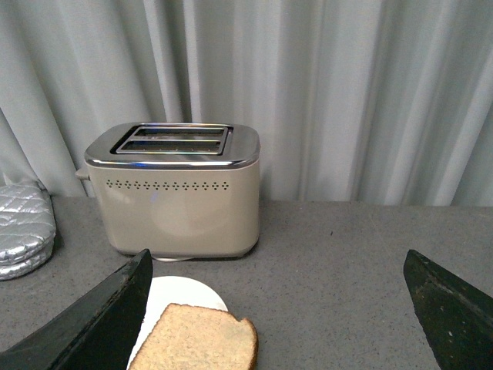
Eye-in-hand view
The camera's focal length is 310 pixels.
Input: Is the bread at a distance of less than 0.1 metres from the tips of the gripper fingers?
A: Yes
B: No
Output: B: No
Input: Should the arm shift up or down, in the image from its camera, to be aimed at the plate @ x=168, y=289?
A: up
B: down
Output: B: down
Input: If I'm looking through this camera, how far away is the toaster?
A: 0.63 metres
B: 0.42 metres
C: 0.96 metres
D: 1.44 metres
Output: B: 0.42 metres
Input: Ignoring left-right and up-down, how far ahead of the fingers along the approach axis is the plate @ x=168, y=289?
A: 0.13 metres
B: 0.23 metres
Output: B: 0.23 metres
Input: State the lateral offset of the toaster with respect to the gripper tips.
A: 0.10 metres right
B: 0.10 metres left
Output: B: 0.10 metres left
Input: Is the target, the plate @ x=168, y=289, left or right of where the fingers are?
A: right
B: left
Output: B: left
